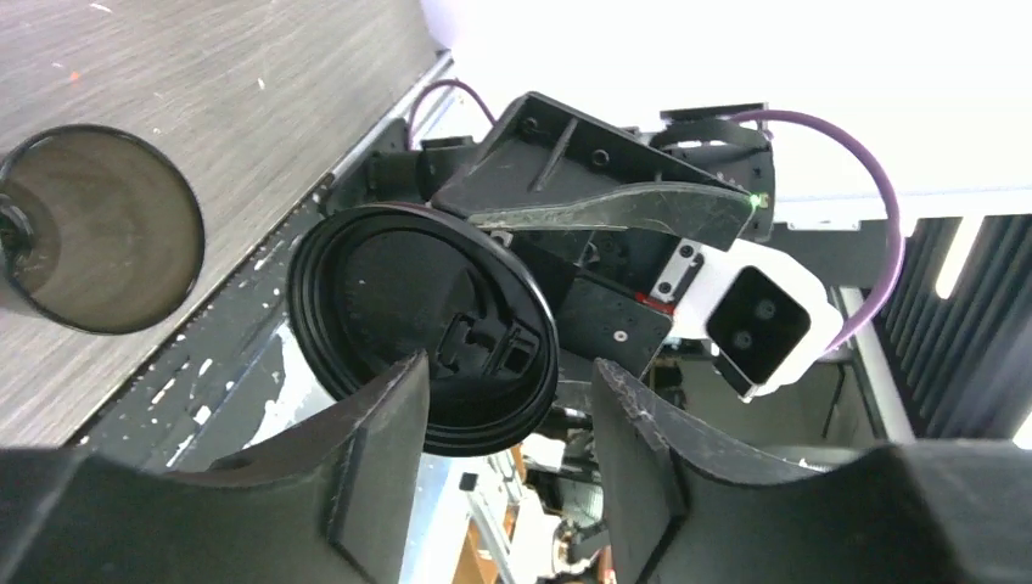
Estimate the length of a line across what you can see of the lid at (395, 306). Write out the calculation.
True size ≈ 9.3 cm
Opposite edges: (295, 248), (552, 398)
Apparent size = sqrt((552 - 295)^2 + (398 - 248)^2) = 298 px
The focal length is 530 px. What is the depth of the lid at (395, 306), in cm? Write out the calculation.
Distance = focal length * true size / apparent size = 530 * 9.3 / 298 = 16.5 cm
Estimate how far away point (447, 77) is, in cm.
76.5
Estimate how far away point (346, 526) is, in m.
0.08
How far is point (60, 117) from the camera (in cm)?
28.6
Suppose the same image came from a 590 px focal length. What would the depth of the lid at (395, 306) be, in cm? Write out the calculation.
Distance = focal length * true size / apparent size = 590 * 9.3 / 298 = 18.4 cm
